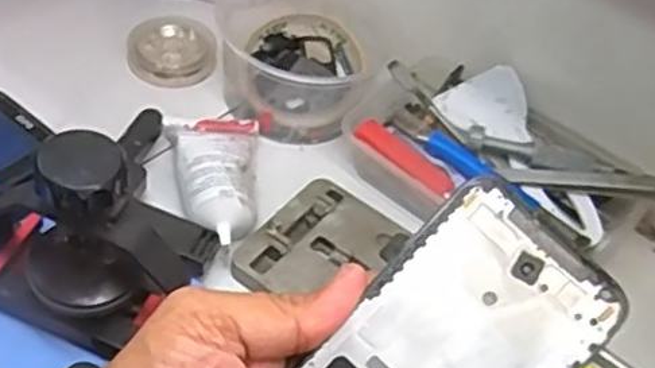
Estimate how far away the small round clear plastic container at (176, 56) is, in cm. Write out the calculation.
Edge pixels: (126, 50), (217, 50)
Physical size ~ 6.3 cm
Size in pixels = 217 - 126 = 91 px
Focal length ~ 800 px
Depth = focal length * physical size / size in pixels = 800 * 6.3 / 91 = 55.4 cm
